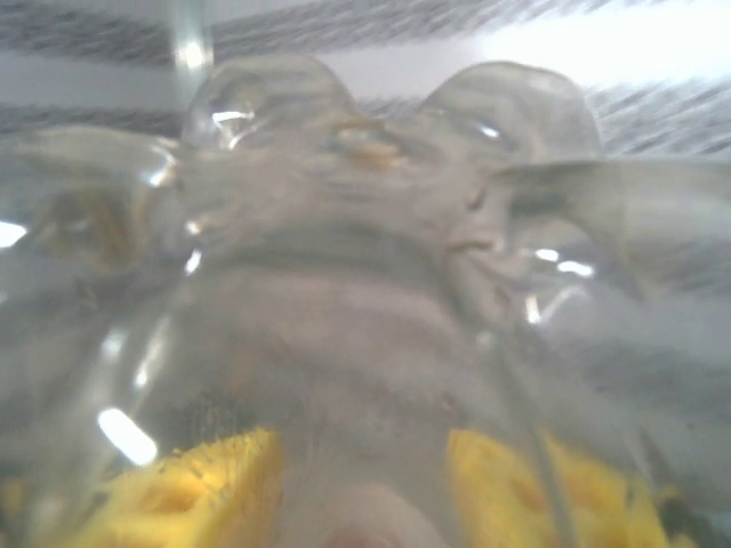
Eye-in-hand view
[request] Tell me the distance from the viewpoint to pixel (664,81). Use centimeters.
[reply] 42.4
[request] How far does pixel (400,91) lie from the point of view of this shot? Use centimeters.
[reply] 58.9
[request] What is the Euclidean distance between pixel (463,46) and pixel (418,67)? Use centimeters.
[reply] 6.2
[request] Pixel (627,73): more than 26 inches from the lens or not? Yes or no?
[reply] no
